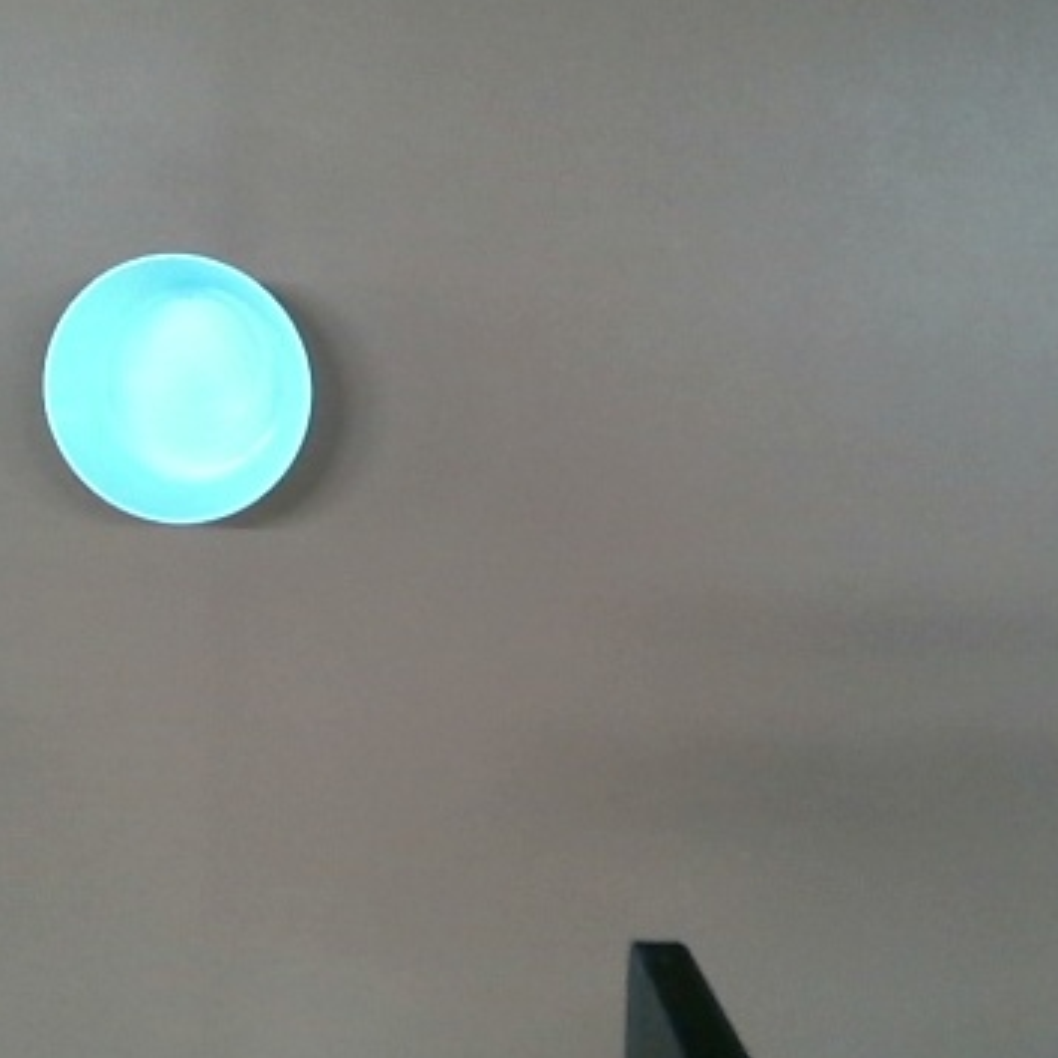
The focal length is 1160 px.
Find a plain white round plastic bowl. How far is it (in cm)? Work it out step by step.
Position in the image: (177, 384)
Edge pixels: (81, 292), (273, 484)
Apparent size = sqrt((273 - 81)^2 + (484 - 292)^2) = 272 px
Physical size ≈ 12.3 cm
Depth = focal length * physical size / apparent size = 1160 * 12.3 / 272 = 52.5 cm
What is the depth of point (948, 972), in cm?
59.5
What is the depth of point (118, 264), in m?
0.55
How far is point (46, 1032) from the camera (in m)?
0.62
